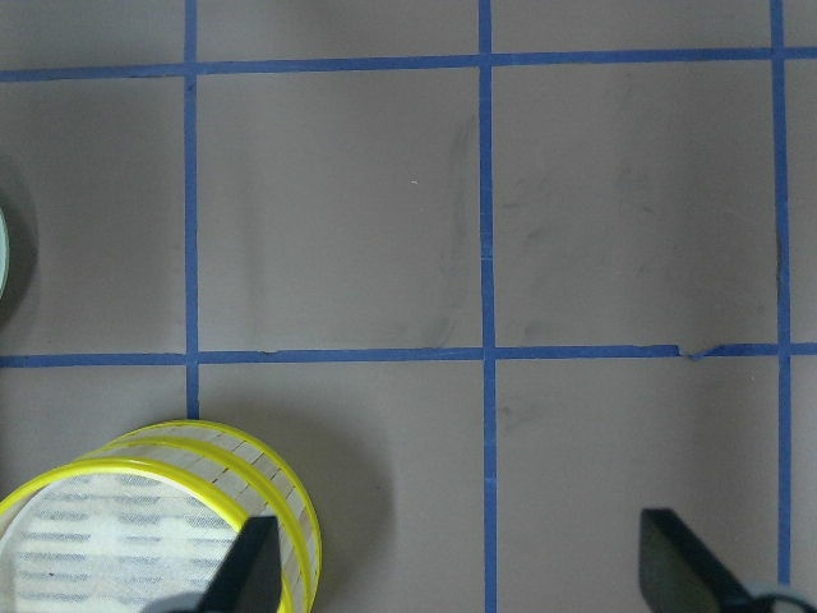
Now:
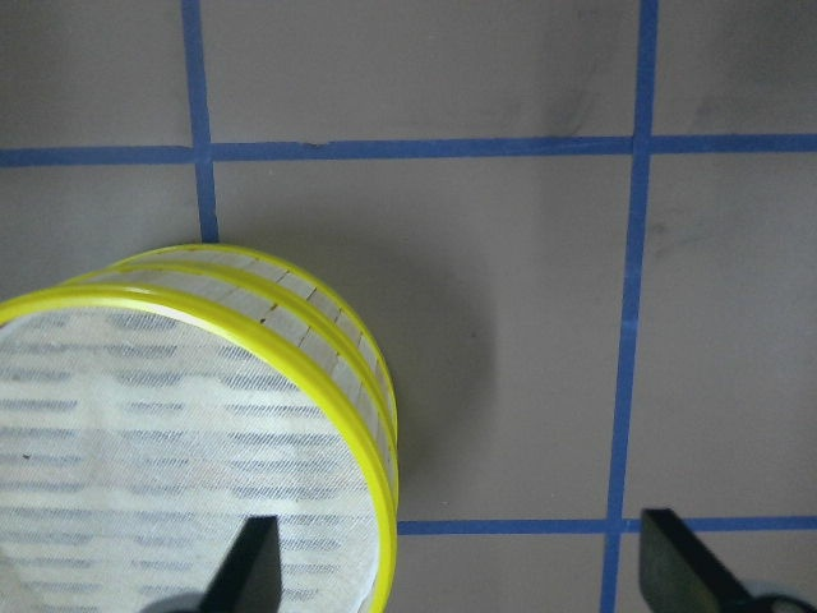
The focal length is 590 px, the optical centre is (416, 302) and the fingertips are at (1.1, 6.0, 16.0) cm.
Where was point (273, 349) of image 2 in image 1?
[218, 501]
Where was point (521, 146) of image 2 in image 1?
[407, 354]
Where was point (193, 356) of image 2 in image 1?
[169, 504]
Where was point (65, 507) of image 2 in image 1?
out of view
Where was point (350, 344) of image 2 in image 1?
[279, 495]
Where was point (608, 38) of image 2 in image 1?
[462, 286]
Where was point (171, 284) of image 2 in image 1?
[159, 456]
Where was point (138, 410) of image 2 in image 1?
[130, 541]
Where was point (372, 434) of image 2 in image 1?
[283, 560]
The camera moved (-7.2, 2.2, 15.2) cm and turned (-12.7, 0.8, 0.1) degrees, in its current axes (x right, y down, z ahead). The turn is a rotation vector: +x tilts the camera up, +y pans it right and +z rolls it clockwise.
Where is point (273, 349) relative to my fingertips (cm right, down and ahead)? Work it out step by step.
Same point in image 1: (218, 501)
Lens distortion: small
Corrected for the turn = (218, 501) rotated by (12.7, -0.8, -0.1) degrees = (219, 364)
Shift in x = 219 - 273 = -54 px
Pixels from centre = 219 - 416 = -197 px
Depth = (focal length * move right - pixels from centre * move ahead) / shift = (590 * (-7.2) - (-197) * 15.2) / (-54) = (-4248 - (-2994.4)) / (-54) = -1253.6 / (-54) = 23.2 cm
Right of the camera = (x - centre x) * depth / focal length = (273 - 416) * 23.2 / 590 = -5.6 cm
Down from the camera = (y - centre y) * depth / focal length = (349 - 302) * 23.2 / 590 = 1.8 cm
From the fingertips = (right, down, depth) - fingertips = (-5.6, 1.8, 23.2) - (1.1, 6.0, 16.0) = (-6.7, -4.2, 7.2) cm
If I closed now, would that point be between the fingertips? no
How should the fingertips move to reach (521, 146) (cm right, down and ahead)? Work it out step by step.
Same point in image 1: (407, 354)
Lens distortion: small
Corrected for the turn = (407, 354) rotated by (12.7, -0.8, -0.1) degrees = (399, 223)
Shift in x = 399 - 521 = -122 px
Pixels from centre = 399 - 416 = -17 px
Depth = (focal length * move right - pixels from centre * move ahead) / shift = (590 * (-7.2) - (-17) * 15.2) / (-122) = (-4248 - (-258.4)) / (-122) = -3989.6 / (-122) = 32.7 cm
Right of the camera = (x - centre x) * depth / focal length = (521 - 416) * 32.7 / 590 = 5.8 cm
Down from the camera = (y - centre y) * depth / focal length = (146 - 302) * 32.7 / 590 = -8.6 cm
From the fingertips = (right, down, depth) - fingertips = (5.8, -8.6, 32.7) - (1.1, 6.0, 16.0) = (4.7, -14.6, 16.7) cm
If I closed now, would that point be between the fingertips? no
